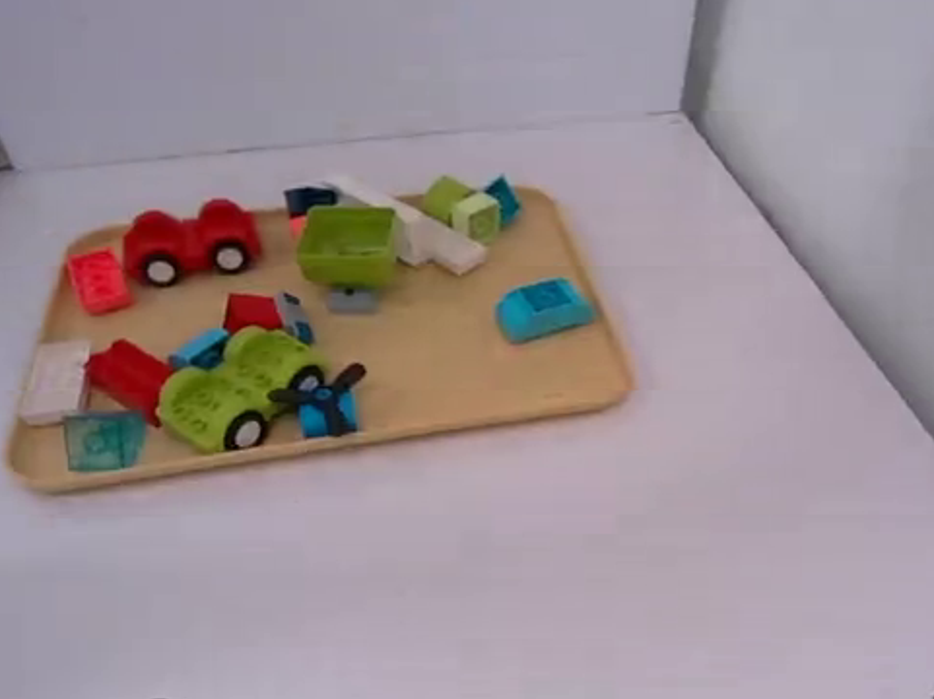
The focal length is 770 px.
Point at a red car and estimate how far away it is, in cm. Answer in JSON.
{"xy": [167, 247], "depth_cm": 54.2}
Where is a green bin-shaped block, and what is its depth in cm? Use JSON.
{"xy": [348, 243], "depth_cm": 54.9}
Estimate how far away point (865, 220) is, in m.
0.568
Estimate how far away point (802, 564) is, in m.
0.424
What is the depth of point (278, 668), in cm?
37.0
